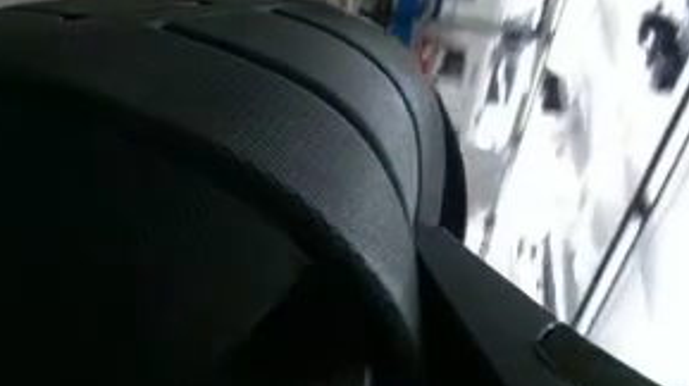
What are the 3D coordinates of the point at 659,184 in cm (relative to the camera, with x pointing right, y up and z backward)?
(147.3, 4.4, -364.5)

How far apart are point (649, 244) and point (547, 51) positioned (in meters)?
1.571

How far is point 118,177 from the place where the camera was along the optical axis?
0.085m

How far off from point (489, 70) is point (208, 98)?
5.083 m

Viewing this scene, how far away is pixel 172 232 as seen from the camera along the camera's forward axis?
0.296ft

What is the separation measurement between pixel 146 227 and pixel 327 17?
5.2 centimetres

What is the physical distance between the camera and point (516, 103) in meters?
5.048

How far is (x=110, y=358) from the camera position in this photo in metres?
0.093

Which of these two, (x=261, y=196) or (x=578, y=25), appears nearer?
(x=261, y=196)

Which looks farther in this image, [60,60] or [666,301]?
[666,301]

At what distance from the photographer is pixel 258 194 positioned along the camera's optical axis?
7.4 cm

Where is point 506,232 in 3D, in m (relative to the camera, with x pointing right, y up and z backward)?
(1.077, -0.254, -5.213)

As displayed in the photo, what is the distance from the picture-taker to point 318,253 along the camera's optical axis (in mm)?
76

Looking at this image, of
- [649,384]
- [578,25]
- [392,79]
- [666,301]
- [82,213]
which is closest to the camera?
[649,384]

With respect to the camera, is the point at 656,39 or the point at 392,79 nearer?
the point at 392,79

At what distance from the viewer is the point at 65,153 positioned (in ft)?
0.270

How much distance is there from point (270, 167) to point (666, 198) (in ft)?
12.887

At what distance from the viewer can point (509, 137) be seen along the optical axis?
5.149 m

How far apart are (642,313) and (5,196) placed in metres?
4.312

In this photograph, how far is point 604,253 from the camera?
412.2 centimetres

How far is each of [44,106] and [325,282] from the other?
3.4 cm

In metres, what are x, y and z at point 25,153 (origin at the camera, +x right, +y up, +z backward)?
(-0.034, 0.004, -0.081)

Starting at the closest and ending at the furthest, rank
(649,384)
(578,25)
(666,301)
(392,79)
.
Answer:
1. (649,384)
2. (392,79)
3. (666,301)
4. (578,25)
